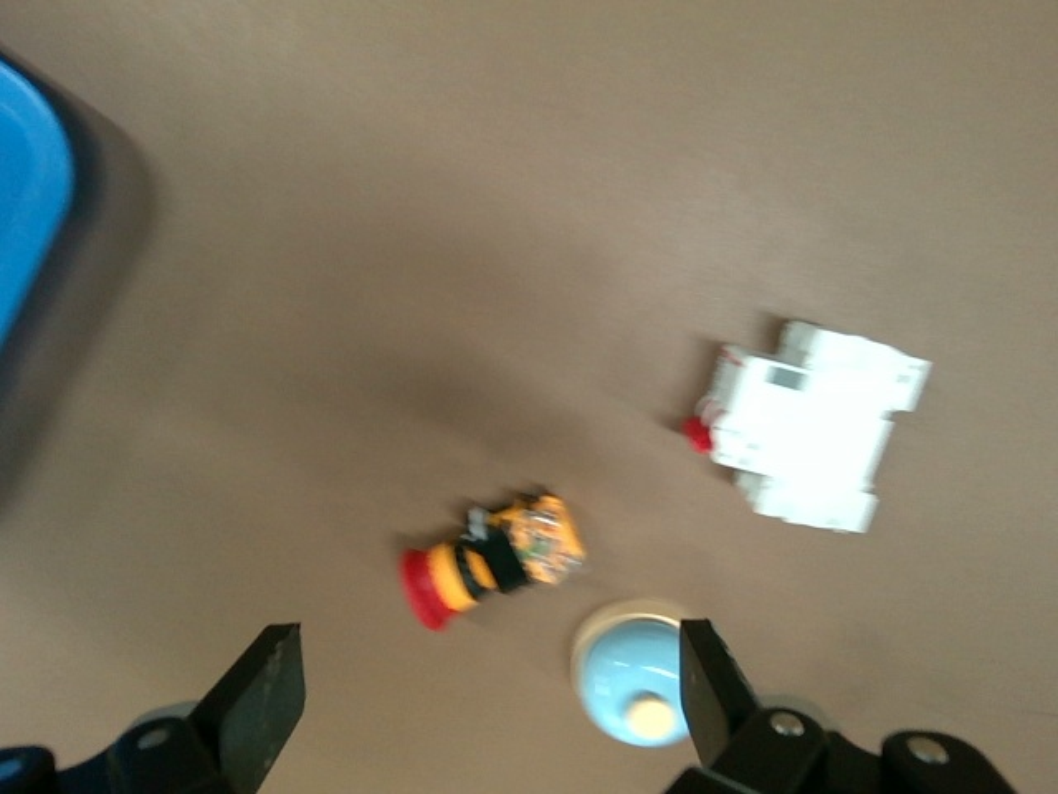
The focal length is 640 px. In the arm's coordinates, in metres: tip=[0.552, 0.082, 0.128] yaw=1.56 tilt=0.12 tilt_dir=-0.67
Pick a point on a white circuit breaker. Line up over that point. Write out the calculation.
White circuit breaker: pixel (795, 417)
Where the gripper would land: (527, 469)
Error right in the picture: about 0.107 m
Error up in the picture: about 0.033 m
Picture right, in the arm's axes = (cos(yaw), sin(yaw)) = (cos(1.56), sin(1.56)) = (0.011, 1.000)
Picture up, in the arm's axes = (-sin(yaw), cos(yaw)) = (-1.000, 0.011)
Move = error right * picture right + error up * picture up = 0.107 * (0.011, 1.000) + 0.033 * (-1.000, 0.011) = (-0.032, 0.107) m
Target = tip + move = (0.552, 0.082) + (-0.032, 0.107) = (0.520, 0.189) m
Length of the move = sqrt((-0.032)^2 + 0.107^2) = 0.112 m
Lined up already (within 0.02 m)? 0.112 >= 0.02, so no
